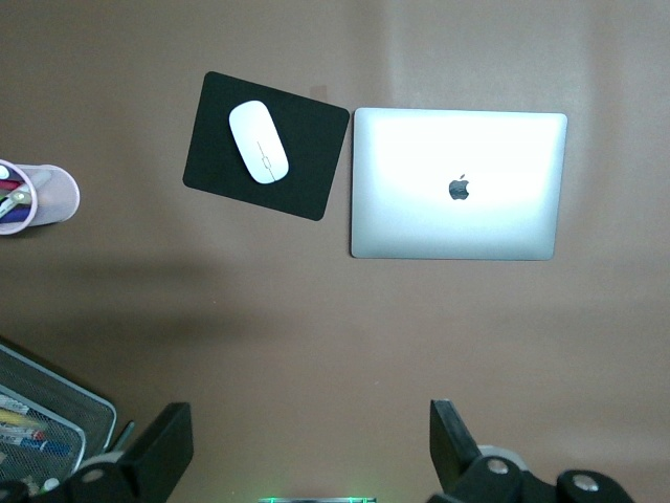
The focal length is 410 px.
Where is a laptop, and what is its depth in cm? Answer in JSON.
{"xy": [454, 183], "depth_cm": 58.4}
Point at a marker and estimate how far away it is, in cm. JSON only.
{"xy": [52, 447], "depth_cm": 59.1}
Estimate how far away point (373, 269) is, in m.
0.61
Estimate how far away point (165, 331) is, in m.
0.62
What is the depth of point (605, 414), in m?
0.66
